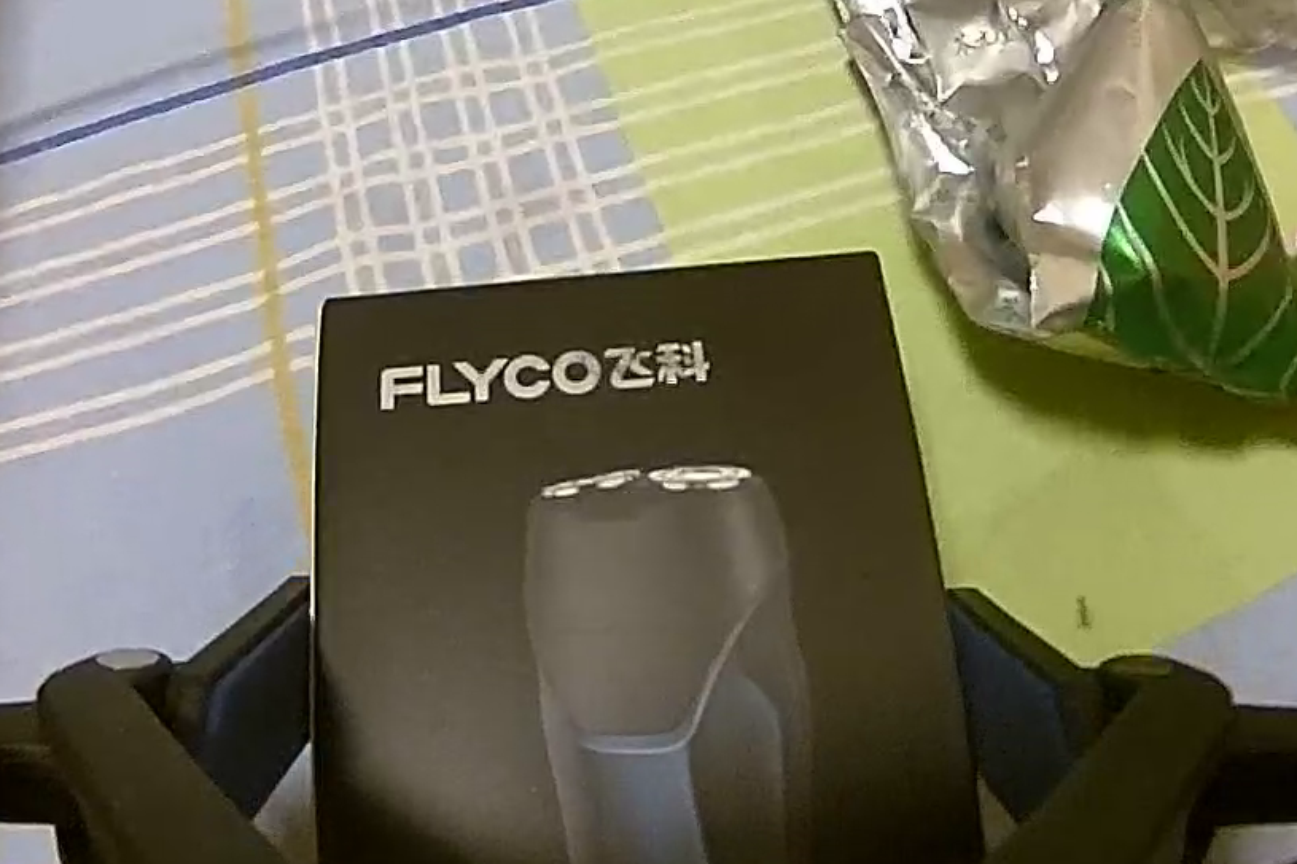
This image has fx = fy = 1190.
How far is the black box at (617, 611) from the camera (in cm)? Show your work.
True size ≈ 7.5 cm
Endpoints: (316, 636), (941, 586)
Size in the image = √((941 − 316)² + (636 − 586)²) = 627 px
Distance = focal length × true size ÷ size in the image = 1190 × 7.5 ÷ 627 = 14.2 cm
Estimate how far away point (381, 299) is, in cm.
15.7
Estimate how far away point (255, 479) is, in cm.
20.0
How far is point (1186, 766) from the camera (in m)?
0.079
